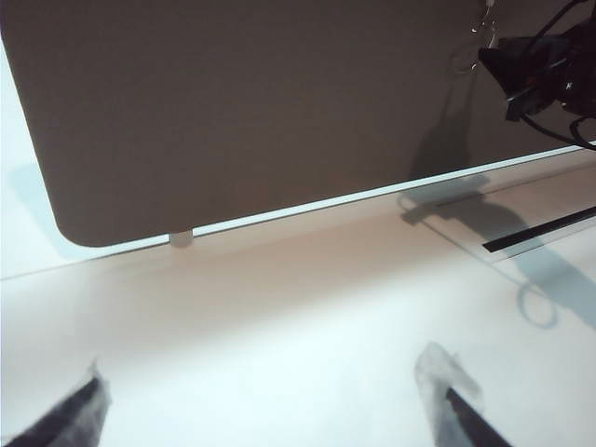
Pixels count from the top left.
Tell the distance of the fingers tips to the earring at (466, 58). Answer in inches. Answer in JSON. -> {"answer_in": 17.4}
